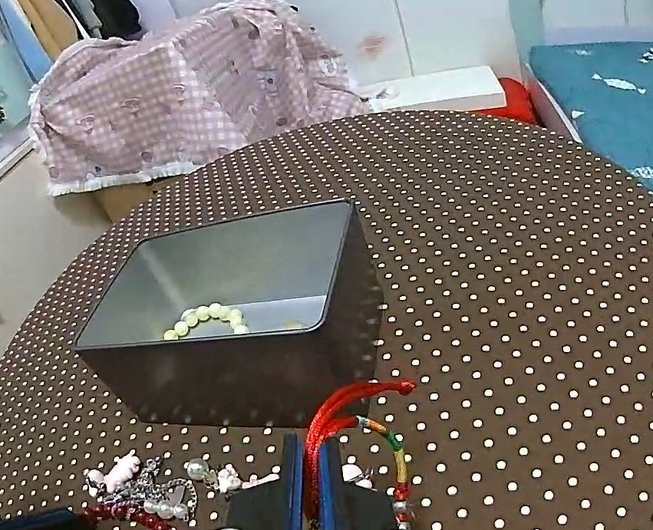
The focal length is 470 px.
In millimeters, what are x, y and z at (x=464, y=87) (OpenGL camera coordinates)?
(424, 560, -1354)

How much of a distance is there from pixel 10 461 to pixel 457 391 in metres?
0.30

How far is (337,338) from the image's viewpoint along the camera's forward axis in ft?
0.62

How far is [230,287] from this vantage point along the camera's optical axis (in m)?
0.30

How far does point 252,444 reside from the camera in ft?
0.74

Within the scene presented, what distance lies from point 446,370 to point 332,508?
153 millimetres

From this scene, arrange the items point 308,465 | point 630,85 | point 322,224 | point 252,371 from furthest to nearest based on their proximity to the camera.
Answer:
1. point 630,85
2. point 322,224
3. point 252,371
4. point 308,465

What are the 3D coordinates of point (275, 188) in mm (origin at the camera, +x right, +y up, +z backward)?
(-46, 72, -437)

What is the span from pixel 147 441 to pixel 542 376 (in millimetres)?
217

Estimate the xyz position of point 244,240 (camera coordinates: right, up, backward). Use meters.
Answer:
(-0.048, 0.015, -0.274)

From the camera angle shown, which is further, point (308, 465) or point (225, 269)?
point (225, 269)

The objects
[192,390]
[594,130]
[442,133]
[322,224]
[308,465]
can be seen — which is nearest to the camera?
[308,465]

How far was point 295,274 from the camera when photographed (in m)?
0.28

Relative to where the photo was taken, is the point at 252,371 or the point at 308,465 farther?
the point at 252,371

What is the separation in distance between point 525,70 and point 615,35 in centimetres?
37.4

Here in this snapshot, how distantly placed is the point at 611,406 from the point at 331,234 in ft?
0.56

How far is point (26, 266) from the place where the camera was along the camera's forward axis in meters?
0.97

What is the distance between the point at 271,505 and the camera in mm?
84

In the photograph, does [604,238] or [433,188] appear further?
[433,188]

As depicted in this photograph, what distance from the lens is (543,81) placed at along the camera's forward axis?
1206 mm

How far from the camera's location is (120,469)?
22.3 cm

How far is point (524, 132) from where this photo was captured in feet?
1.28

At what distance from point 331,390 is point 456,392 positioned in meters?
0.06
